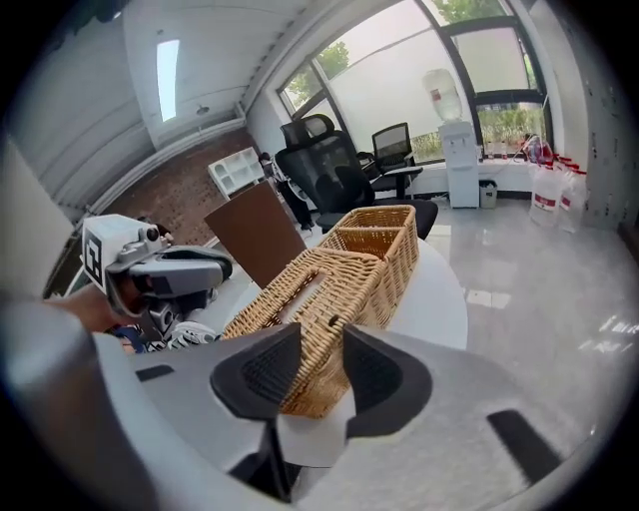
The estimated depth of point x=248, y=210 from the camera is 29 cm.
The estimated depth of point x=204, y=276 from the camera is 12 cm.
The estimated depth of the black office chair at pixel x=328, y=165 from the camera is 85 cm.
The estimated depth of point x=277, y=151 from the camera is 277 cm.
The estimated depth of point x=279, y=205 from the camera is 33 cm.
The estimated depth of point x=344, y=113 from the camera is 180 cm.
